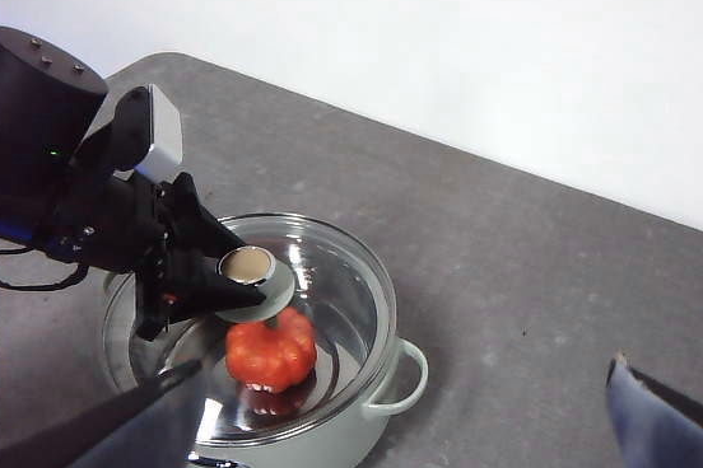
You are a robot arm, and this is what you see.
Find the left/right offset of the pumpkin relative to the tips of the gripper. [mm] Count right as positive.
-115
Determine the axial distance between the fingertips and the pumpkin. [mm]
317
